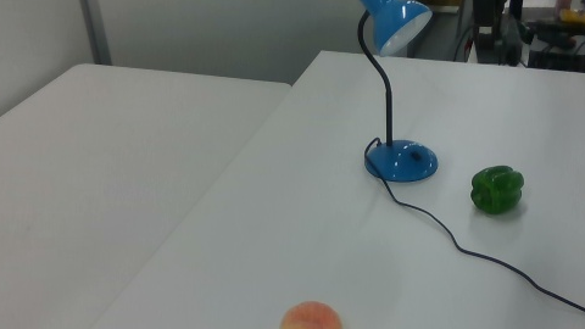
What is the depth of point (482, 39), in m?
1.025
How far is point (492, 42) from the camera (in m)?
1.028
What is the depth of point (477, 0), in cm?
96.6
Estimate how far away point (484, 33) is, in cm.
101.9
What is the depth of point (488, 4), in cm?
96.5
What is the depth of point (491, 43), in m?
1.030
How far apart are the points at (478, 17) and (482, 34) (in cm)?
3.6
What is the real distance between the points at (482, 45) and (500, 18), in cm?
5.6
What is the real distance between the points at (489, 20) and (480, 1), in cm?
2.8
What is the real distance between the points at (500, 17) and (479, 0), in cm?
9.6
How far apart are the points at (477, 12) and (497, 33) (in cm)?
9.4
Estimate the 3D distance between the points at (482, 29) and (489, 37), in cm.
1.4
